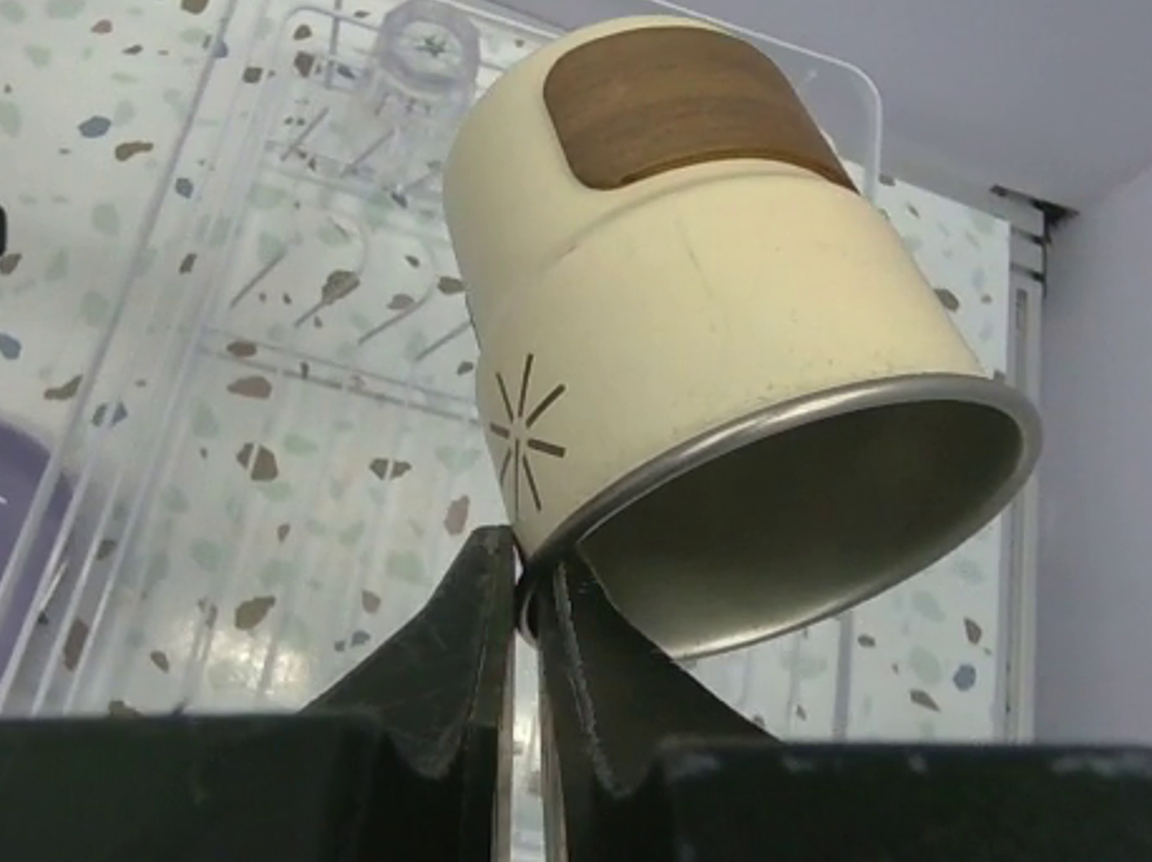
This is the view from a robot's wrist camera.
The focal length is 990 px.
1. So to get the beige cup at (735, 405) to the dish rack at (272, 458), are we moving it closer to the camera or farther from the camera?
Farther
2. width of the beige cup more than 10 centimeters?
No
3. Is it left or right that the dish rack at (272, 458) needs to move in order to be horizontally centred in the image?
Right
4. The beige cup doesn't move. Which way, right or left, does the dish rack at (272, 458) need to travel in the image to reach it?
Right
